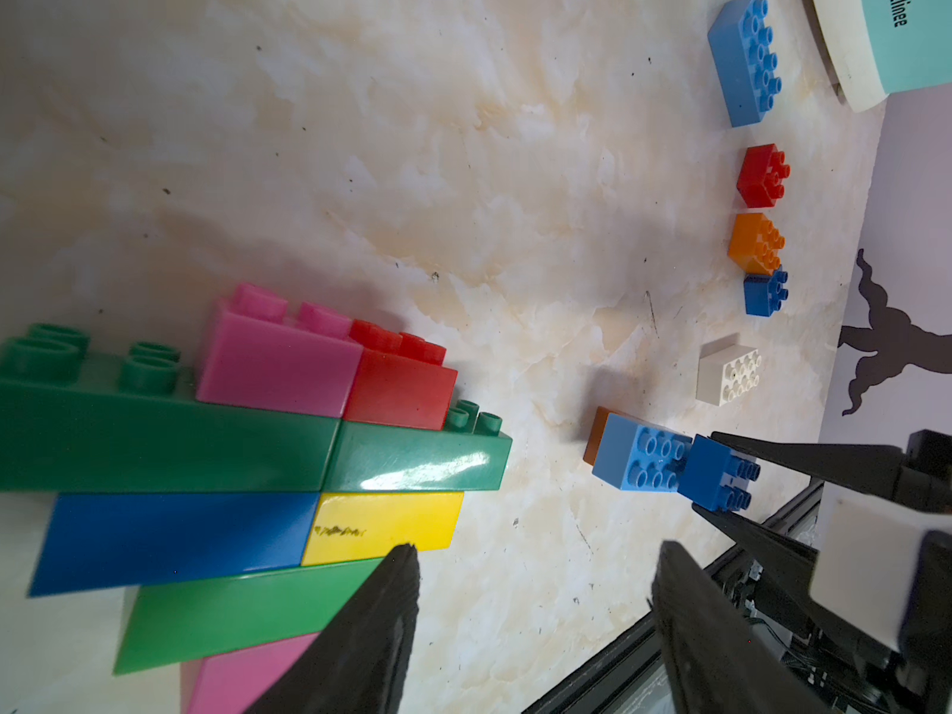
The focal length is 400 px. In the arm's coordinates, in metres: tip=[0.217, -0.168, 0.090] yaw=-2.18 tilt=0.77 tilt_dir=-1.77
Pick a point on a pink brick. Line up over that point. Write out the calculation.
Pink brick: at (276, 363)
Going straight down, the gripper lands at: (436, 487)
Offset right in the picture ~ -0.040 m
Offset up in the picture ~ 0.045 m
Picture right, in the arm's axes = (cos(yaw), sin(yaw)) = (cos(-2.18), sin(-2.18)) = (-0.572, -0.820)
Picture up, in the arm's axes = (-sin(yaw), cos(yaw)) = (0.820, -0.572)
Move = offset right * picture right + offset up * picture up = -0.040 * (-0.572, -0.820) + 0.045 * (0.820, -0.572) = (0.060, 0.007) m
Target = tip + move = (0.217, -0.168) + (0.060, 0.007) = (0.277, -0.161) m
Distance to move = sqrt(0.060**2 + 0.007**2) = 0.060 m
Lined up before the move (within 0.02 m)? 0.060 >= 0.02, so no
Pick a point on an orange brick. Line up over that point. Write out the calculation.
Orange brick: at (756, 241)
Going straight down, the gripper lands at: (436, 487)
Offset right in the picture ~ 0.274 m
Offset up in the picture ~ 0.080 m
Picture right, in the arm's axes = (cos(yaw), sin(yaw)) = (cos(-2.18), sin(-2.18)) = (-0.572, -0.820)
Picture up, in the arm's axes = (-sin(yaw), cos(yaw)) = (0.820, -0.572)
Move = offset right * picture right + offset up * picture up = 0.274 * (-0.572, -0.820) + 0.080 * (0.820, -0.572) = (-0.091, -0.270) m
Target = tip + move = (0.217, -0.168) + (-0.091, -0.270) = (0.126, -0.438) m
Distance to move = sqrt((-0.091)**2 + (-0.270)**2) = 0.285 m
Lined up before the move (within 0.02 m)? 0.285 >= 0.02, so no
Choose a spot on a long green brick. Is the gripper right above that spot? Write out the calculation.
Long green brick: at (201, 618)
Going straight down, the gripper lands at: (436, 487)
Offset right in the picture ~ -0.061 m
Offset up in the picture ~ -0.009 m
Picture right, in the arm's axes = (cos(yaw), sin(yaw)) = (cos(-2.18), sin(-2.18)) = (-0.572, -0.820)
Picture up, in the arm's axes = (-sin(yaw), cos(yaw)) = (0.820, -0.572)
Move = offset right * picture right + offset up * picture up = -0.061 * (-0.572, -0.820) + (-0.009) * (0.820, -0.572) = (0.028, 0.055) m
Target = tip + move = (0.217, -0.168) + (0.028, 0.055) = (0.245, -0.113) m
Distance to move = sqrt(0.028**2 + 0.055**2) = 0.062 m
Lined up (within 0.02 m)? 0.062 >= 0.02, so no
